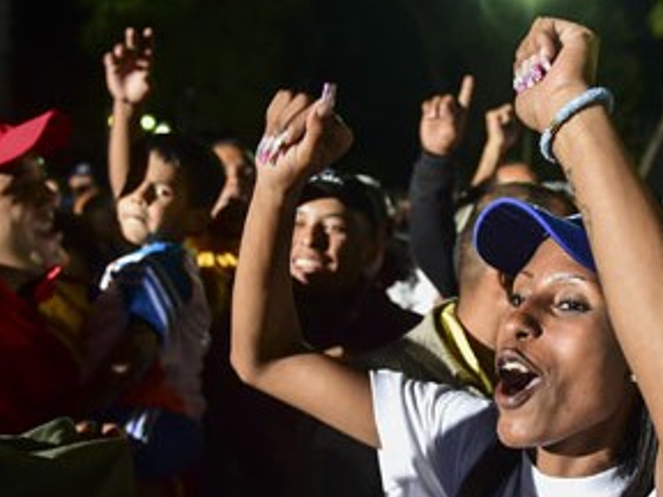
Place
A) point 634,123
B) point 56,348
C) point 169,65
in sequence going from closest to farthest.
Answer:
point 56,348, point 169,65, point 634,123

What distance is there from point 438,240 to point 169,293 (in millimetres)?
1518

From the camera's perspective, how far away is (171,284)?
4274mm

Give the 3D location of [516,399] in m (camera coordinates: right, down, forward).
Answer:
(0.33, 0.27, 2.47)

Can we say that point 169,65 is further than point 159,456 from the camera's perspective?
Yes

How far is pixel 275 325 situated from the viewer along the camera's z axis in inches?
120

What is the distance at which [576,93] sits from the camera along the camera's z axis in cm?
215

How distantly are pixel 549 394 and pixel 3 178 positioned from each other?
195 centimetres

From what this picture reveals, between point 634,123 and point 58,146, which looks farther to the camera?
point 634,123

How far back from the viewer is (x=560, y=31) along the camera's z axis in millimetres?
2285

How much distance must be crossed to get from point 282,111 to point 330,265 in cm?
204

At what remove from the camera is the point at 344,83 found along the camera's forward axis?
33.7 metres

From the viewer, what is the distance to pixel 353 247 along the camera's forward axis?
199 inches

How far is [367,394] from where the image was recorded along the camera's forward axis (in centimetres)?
300

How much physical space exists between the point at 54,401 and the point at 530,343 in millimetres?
1721

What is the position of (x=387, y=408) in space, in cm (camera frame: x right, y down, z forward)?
(12, 34, 294)

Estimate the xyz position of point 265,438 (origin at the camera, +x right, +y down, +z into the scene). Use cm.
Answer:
(-23, 66, 489)

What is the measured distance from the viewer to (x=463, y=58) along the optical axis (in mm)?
34208

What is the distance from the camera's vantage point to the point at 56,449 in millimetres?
3003

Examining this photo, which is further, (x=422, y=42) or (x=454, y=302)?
(x=422, y=42)

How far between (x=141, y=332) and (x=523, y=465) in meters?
1.71

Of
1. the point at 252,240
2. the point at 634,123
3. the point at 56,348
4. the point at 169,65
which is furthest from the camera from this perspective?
the point at 634,123

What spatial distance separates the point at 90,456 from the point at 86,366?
41.8 inches
